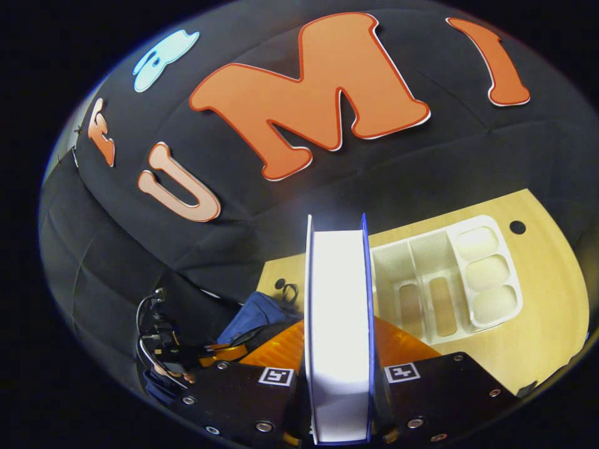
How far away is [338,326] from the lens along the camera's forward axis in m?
0.102

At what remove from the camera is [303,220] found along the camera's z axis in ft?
1.855

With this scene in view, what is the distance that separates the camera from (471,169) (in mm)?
304

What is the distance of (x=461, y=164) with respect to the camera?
0.301 metres

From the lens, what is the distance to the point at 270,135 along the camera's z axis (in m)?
0.337

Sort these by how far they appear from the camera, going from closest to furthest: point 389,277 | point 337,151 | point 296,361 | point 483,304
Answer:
point 296,361
point 483,304
point 337,151
point 389,277

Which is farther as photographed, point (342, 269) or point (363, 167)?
point (363, 167)

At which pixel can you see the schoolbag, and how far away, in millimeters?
(255, 311), 580 millimeters

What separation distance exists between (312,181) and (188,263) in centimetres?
75.7

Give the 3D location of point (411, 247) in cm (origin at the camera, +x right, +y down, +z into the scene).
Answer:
(22.8, 5.5, 35.8)

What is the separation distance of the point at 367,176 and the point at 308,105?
208 mm

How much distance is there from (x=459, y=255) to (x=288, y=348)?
0.328m

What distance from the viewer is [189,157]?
0.399 m

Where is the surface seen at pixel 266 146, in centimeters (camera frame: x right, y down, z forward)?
(-7.0, -17.3, 35.9)

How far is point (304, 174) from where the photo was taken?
413 mm

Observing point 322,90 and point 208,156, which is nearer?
point 322,90

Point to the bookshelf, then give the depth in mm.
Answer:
(449, 275), 366 mm

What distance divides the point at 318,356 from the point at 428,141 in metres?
0.401

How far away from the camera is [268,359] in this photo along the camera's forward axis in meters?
0.083
